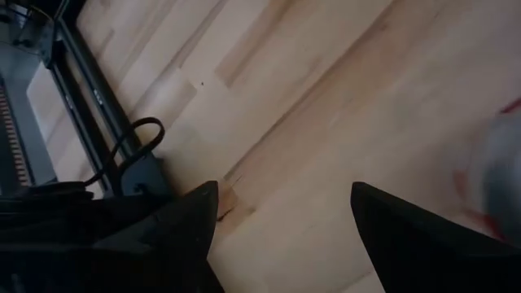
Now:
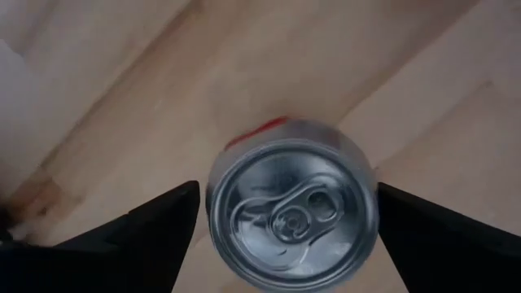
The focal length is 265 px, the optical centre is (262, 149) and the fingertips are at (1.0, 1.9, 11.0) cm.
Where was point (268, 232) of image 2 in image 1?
out of view
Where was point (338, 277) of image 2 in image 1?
out of view
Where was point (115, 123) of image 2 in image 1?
[292, 138]
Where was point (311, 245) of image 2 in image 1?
out of view
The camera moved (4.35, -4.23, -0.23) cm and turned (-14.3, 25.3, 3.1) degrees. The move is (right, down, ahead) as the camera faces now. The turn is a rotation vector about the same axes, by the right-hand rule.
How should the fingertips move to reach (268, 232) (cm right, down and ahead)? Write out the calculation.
Same point in image 1: out of view, so can't triangulate
Depth by eye ~ 9.2 cm
Right of the camera = (x - centre x) * depth / focal length = (268 - 262) * 9.2 / 265 = 0.2 cm
Down from the camera = (y - centre y) * depth / focal length = (232 - 149) * 9.2 / 265 = 2.9 cm
Offset = (right, down, depth) - fingertips = (0.2, 2.9, 9.2) - (1.0, 1.9, 11.0) = (-0.8, 1.0, -1.8) cm
Between the fingers? yes
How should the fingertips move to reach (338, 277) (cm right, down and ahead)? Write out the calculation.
Same point in image 1: out of view, so can't triangulate
Depth by eye ~ 9.3 cm
Right of the camera = (x - centre x) * depth / focal length = (338 - 262) * 9.3 / 265 = 2.7 cm
Down from the camera = (y - centre y) * depth / focal length = (277 - 149) * 9.3 / 265 = 4.5 cm
Offset = (right, down, depth) - fingertips = (2.7, 4.5, 9.3) - (1.0, 1.9, 11.0) = (1.7, 2.6, -1.7) cm
Between the fingers? no
